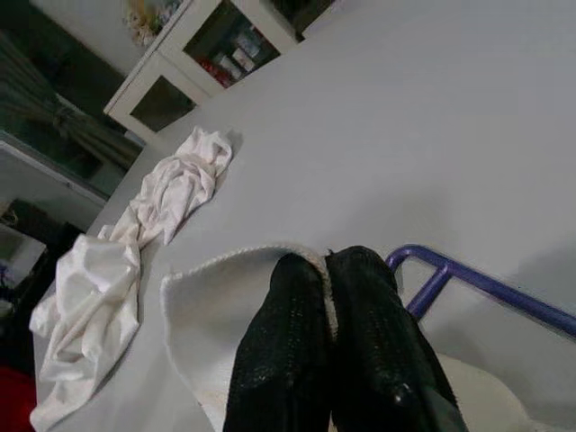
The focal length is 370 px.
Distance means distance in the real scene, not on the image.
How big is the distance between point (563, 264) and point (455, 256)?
5.0cm

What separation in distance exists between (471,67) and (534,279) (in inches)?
7.28

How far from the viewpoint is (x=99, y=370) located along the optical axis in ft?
1.440

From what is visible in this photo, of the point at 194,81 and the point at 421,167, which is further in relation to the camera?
the point at 194,81

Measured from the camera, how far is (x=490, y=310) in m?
0.174

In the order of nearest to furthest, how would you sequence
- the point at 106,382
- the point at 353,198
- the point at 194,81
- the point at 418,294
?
1. the point at 418,294
2. the point at 353,198
3. the point at 106,382
4. the point at 194,81

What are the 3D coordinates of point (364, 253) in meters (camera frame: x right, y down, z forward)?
(0.019, 0.010, 0.088)

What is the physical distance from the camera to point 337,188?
1.053ft

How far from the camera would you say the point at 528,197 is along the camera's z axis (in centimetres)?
19.1

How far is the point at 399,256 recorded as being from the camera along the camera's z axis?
0.227 meters

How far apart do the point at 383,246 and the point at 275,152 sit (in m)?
0.254

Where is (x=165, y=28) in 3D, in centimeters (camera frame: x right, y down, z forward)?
(-40.5, -61.1, 119.8)

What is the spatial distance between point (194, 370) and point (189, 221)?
466 mm

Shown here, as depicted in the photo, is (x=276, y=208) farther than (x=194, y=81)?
No

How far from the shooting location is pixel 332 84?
452 mm

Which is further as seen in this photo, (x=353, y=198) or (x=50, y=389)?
(x=50, y=389)

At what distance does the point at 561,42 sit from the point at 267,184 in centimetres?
29.0

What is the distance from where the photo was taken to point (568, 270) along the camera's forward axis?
16.0 centimetres

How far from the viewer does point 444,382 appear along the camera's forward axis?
2.39 inches

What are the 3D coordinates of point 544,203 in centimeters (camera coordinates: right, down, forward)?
(13.1, -0.4, 18.4)

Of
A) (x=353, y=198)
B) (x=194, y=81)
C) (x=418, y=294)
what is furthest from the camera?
(x=194, y=81)

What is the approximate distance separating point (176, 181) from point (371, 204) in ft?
1.218

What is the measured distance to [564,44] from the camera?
0.229m
